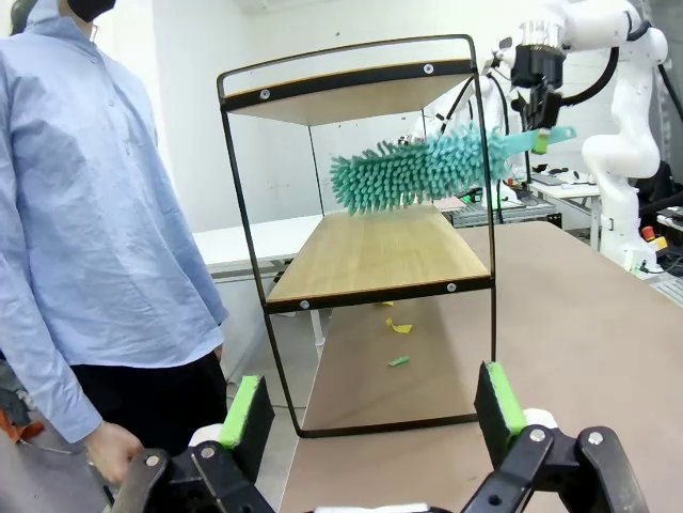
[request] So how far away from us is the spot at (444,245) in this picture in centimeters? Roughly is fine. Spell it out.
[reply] forty-one centimetres
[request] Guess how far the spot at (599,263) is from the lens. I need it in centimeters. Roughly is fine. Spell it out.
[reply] sixty-nine centimetres
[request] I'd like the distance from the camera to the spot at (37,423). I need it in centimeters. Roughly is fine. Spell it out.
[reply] one hundred sixty centimetres
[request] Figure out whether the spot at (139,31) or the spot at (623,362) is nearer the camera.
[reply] the spot at (623,362)
